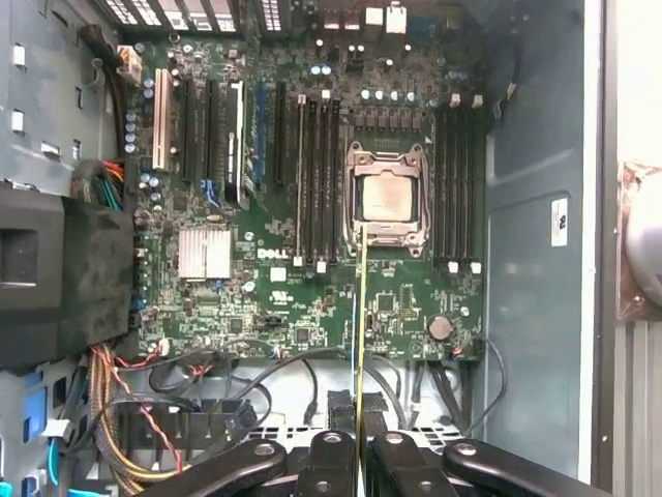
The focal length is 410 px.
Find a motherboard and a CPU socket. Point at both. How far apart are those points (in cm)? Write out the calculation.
Motherboard: at (274, 149), depth ≈ 36.2 cm
CPU socket: at (385, 191), depth ≈ 36.3 cm
Difference across the image ≈ 10.4 cm
Depth difference = 36.3 − 36.2 = 0.1 cm
Total distance = √(difference across the image² + depth difference²) = √(10.4² + 0.1²) = 10.4 cm
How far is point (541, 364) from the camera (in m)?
0.28
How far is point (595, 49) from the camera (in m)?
0.23
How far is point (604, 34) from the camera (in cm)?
22.5
